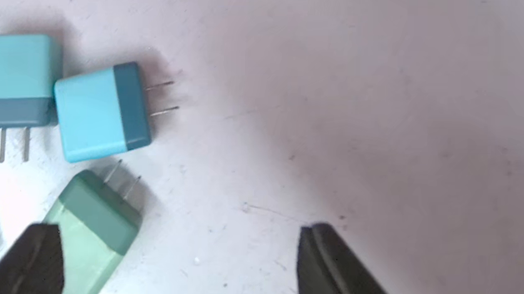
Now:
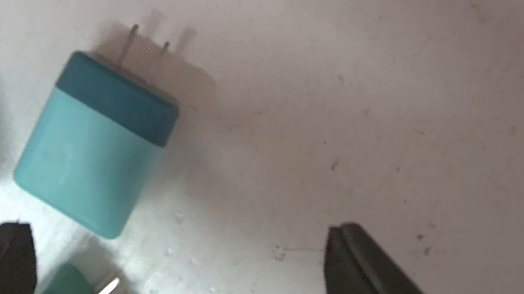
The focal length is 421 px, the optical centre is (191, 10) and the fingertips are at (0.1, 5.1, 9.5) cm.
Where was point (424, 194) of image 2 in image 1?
[349, 189]
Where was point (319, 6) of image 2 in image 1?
[299, 50]
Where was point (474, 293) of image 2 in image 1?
[378, 264]
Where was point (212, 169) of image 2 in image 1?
[210, 142]
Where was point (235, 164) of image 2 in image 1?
[226, 142]
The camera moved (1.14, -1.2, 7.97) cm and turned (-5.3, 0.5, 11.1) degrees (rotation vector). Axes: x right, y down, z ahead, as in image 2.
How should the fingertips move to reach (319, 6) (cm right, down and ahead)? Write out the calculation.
Same point in image 1: (299, 50)
Lens distortion: small
Without the rotation = (299, 50) rotated by (5.3, -0.5, -11.1) degrees = (297, -10)
Shift in x = 297 - 319 = -22 px
Pixels from centre = 297 - 191 = 106 px
Depth = (focal length · move right - pixels from centre · move ahead) / shift = (421 · 1.14 - 106 · 7.97) / (-22) = (479.94 - 844.82) / (-22) = -364.88 / (-22) = 16.6 cm
Right of the camera = (x - centre x) · depth / focal length = (319 - 191) · 16.6 / 421 = 5.0 cm
Down from the camera = (y - centre y) · depth / focal length = (6 - 10) · 16.6 / 421 = -0.2 cm
From the fingertips = (right, down, depth) - fingertips = (5.0, -0.2, 16.6) - (0.1, 5.1, 9.5) = (4.9, -5.3, 7.1) cm
Would the fingertips close on that exact spot? no
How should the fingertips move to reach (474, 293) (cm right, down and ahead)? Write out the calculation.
Same point in image 1: (378, 264)
Lens distortion: small
Without the rotation = (378, 264) rotated by (5.3, -0.5, -11.1) degrees = (405, 175)
Shift in y = 175 - 293 = -118 px
Pixels from centre = 175 - 10 = 165 px
Depth = (focal length · move down - pixels from centre · move ahead) / shift = (421 · (-1.2) - 165 · 7.97) / (-118) = (-505.2 - 1315.05) / (-118) = -1820.25 / (-118) = 15.4 cm
Right of the camera ≈ 10.4 cm
Down from the camera ≈ 9.7 cm
From the fingertips = (right, down, depth) - fingertips = (10.4, 9.7, 15.4) - (0.1, 5.1, 9.5) = (10.3, 4.6, 5.9) cm
Would the fingertips close on that exact spot? no
